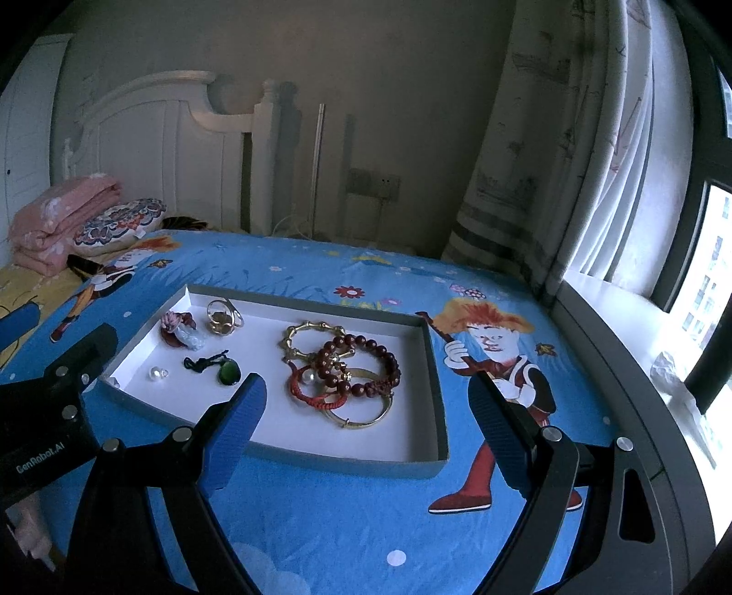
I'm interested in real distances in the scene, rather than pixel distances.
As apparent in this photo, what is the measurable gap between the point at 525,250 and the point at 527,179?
0.577 feet

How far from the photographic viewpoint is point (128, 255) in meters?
0.385

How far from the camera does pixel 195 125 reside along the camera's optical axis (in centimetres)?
75.7

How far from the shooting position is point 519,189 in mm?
570

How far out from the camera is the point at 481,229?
646 mm

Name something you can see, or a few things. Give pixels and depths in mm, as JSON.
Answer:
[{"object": "shallow grey-rimmed white tray", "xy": [320, 460], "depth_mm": 163}]

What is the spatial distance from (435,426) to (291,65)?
1071 mm

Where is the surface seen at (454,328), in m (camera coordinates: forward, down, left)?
(0.356, 0.034, -0.111)

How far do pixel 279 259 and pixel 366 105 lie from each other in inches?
26.17

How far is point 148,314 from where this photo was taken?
28.4cm

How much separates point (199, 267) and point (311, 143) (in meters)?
0.655

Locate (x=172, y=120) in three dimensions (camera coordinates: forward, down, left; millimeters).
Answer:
(734, -718, 775)

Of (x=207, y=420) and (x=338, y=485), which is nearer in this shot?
(x=207, y=420)

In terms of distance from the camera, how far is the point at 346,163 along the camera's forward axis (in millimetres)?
868

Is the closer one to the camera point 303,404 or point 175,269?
point 303,404

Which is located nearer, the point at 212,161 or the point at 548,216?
the point at 548,216

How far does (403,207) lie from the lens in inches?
36.78

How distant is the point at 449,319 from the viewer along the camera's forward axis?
0.373 metres
